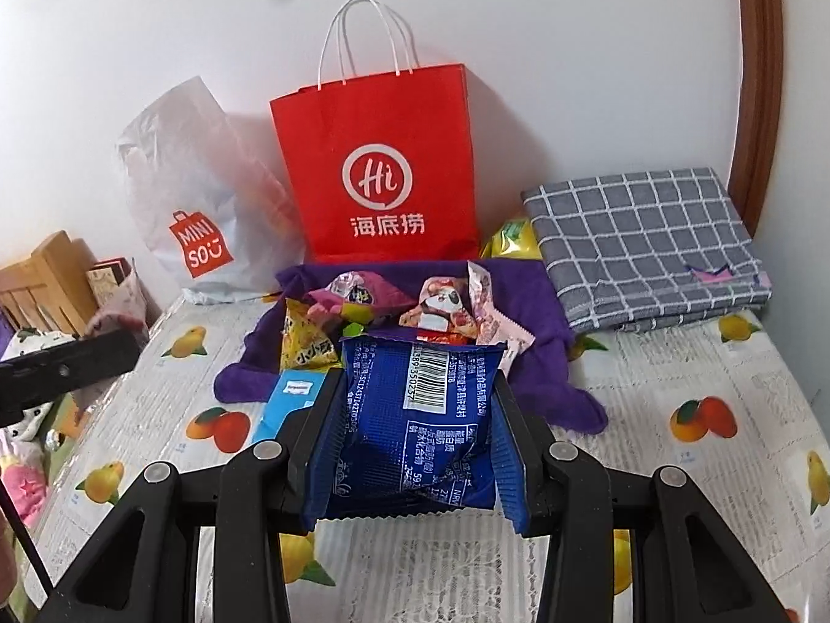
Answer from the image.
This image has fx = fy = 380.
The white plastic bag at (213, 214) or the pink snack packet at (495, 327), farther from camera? the white plastic bag
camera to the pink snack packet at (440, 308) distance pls ~38.7 centimetres
